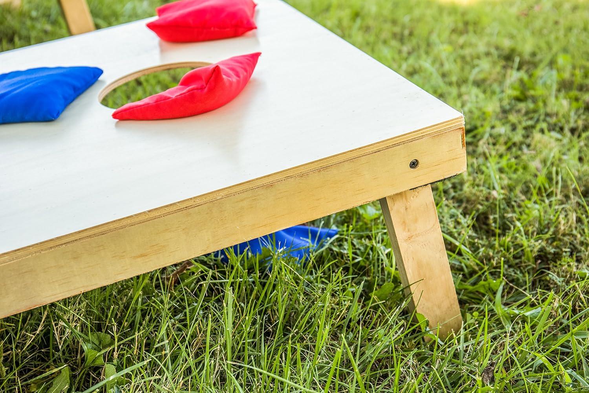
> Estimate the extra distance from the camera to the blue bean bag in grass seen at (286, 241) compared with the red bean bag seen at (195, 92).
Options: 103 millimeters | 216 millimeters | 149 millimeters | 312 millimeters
149 millimeters
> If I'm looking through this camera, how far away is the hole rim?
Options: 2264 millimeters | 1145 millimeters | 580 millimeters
1145 millimeters
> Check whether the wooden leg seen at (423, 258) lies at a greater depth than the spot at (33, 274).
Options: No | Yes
Yes
